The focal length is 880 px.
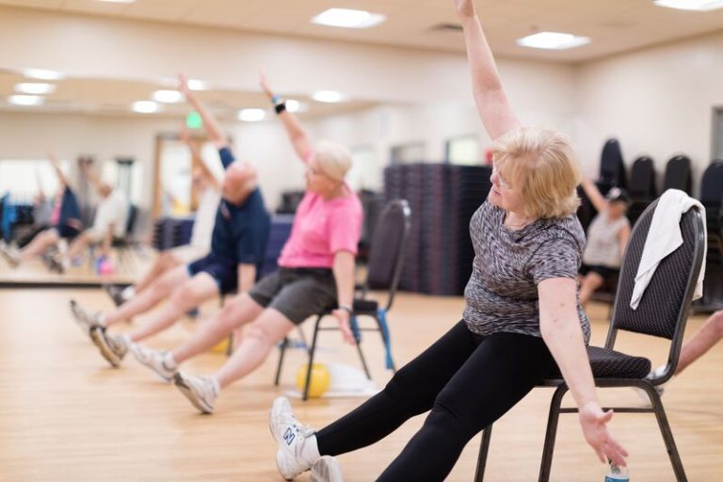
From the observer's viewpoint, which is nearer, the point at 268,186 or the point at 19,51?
the point at 19,51

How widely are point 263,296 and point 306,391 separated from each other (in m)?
0.47

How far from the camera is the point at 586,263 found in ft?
26.8

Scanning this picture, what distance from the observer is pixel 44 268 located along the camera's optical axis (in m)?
10.1

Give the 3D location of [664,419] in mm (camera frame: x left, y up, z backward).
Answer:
(-803, -473, -2326)

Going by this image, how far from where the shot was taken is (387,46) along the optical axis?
10.2 meters

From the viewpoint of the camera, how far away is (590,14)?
8.34 meters

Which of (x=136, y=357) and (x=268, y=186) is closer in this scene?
(x=136, y=357)

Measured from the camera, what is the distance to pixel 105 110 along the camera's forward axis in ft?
33.9

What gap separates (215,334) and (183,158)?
830 centimetres

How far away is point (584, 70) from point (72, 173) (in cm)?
633

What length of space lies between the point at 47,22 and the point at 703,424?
24.5ft

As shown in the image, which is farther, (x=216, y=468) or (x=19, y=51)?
(x=19, y=51)

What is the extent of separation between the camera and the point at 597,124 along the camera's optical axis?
10.7m

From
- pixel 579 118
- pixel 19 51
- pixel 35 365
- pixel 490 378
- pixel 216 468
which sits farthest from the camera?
pixel 579 118

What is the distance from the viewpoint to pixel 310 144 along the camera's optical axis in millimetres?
4246

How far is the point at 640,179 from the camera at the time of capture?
381 inches

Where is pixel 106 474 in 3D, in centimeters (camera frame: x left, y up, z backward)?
(78, -71, -268)

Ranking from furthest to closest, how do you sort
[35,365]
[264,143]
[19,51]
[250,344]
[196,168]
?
[264,143] → [19,51] → [196,168] → [35,365] → [250,344]

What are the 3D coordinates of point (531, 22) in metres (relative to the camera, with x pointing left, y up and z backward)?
(-1.70, 2.18, -8.75)

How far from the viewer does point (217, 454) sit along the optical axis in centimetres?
296

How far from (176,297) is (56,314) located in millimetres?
2952

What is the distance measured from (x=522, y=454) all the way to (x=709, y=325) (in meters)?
1.07
